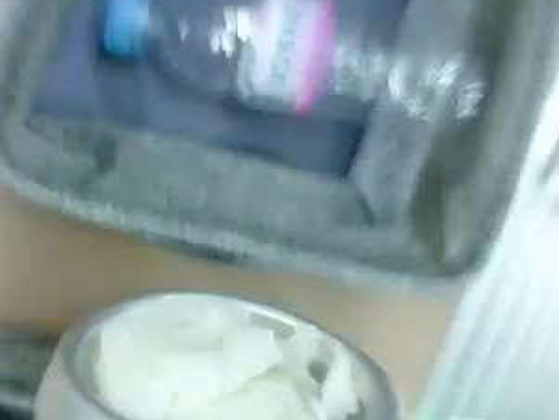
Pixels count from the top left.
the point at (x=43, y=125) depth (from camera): 30 centimeters
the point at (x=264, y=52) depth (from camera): 28 centimeters
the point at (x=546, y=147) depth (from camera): 55 centimeters
